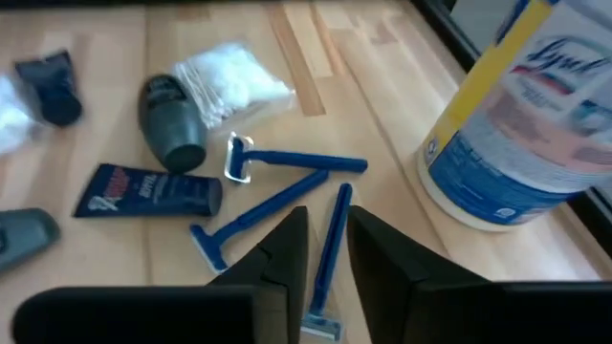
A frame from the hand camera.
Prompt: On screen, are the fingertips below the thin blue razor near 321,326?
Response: no

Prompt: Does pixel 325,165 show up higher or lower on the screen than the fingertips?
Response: higher

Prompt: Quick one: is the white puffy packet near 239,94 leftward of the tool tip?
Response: yes

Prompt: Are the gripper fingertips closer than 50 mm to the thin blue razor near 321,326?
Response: no

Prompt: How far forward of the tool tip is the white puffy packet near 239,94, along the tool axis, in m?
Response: 0.188

